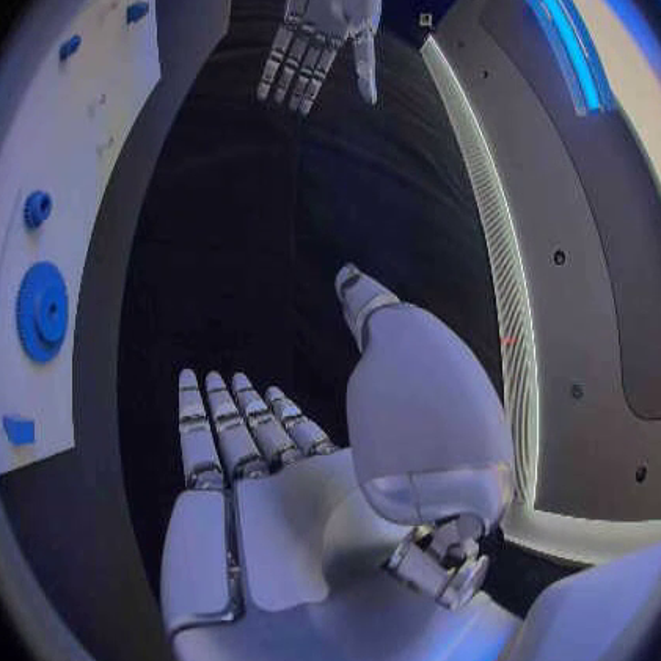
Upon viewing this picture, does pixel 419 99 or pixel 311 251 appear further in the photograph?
pixel 419 99

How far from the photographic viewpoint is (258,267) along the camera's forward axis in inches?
22.45

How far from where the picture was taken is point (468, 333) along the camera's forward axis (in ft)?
2.88

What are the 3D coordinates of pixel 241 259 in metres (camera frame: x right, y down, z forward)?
(-0.249, -0.156, 0.551)

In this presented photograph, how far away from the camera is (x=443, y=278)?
859mm

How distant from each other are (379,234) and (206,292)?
0.60 metres

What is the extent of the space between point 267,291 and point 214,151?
429 millimetres

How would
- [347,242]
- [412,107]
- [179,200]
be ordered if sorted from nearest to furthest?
1. [179,200]
2. [347,242]
3. [412,107]

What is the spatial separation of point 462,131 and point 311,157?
132.3 centimetres

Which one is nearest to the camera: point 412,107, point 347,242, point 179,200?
point 179,200

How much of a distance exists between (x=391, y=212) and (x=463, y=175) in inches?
32.04

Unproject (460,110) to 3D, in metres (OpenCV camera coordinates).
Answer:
(1.014, -1.409, 1.146)

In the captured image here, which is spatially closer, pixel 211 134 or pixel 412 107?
pixel 211 134

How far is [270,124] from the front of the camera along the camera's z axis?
62.9 cm

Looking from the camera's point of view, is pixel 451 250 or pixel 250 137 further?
pixel 451 250

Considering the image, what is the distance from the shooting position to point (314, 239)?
2.136ft

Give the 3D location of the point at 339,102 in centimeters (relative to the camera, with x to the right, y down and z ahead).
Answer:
(3.3, -84.4, 77.2)

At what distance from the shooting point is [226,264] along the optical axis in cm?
53.4

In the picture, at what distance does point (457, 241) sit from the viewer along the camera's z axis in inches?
37.06

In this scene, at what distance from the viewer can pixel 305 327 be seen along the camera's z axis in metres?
0.60

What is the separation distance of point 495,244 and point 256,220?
1.31 metres

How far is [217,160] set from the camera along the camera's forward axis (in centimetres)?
54.4

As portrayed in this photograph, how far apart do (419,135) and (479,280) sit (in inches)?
29.27
